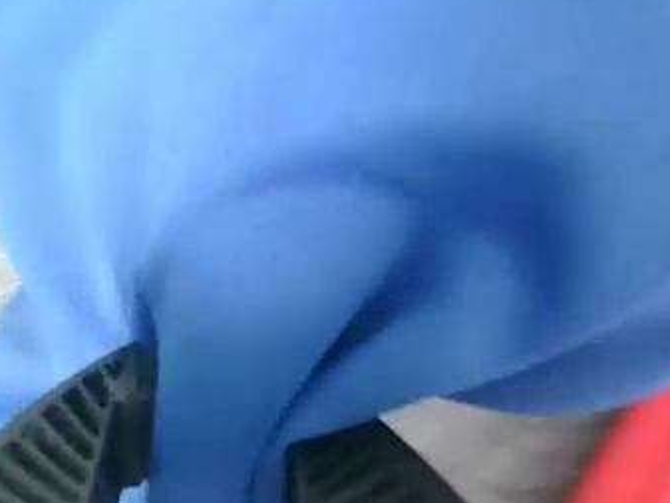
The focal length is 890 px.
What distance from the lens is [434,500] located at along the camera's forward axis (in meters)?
0.101

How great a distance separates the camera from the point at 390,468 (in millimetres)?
107

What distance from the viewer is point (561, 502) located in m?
0.278

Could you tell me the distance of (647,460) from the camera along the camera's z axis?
242 mm

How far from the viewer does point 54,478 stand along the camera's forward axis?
0.323 feet

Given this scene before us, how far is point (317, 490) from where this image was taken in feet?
0.337

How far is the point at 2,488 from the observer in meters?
0.097

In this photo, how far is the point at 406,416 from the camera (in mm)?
269
